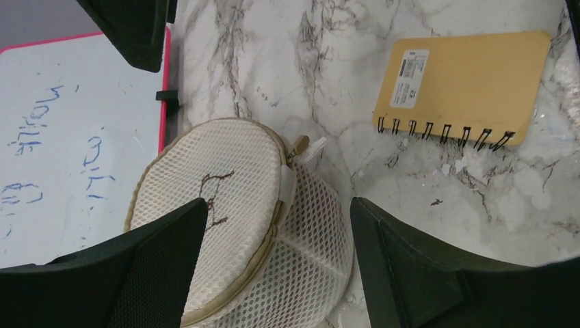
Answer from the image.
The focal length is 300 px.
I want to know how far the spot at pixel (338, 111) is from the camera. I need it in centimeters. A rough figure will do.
About 28 centimeters from the camera.

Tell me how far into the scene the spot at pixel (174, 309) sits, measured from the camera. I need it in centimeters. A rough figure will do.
Around 11 centimeters.

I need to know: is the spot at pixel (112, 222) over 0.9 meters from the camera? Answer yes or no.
No.

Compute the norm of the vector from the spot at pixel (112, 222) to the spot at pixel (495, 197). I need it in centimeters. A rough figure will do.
Roughly 40 centimeters in a straight line.

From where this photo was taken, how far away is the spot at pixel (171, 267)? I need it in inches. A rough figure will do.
Maybe 4 inches.

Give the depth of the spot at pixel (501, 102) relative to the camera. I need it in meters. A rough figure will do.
I'd say 0.20 meters.

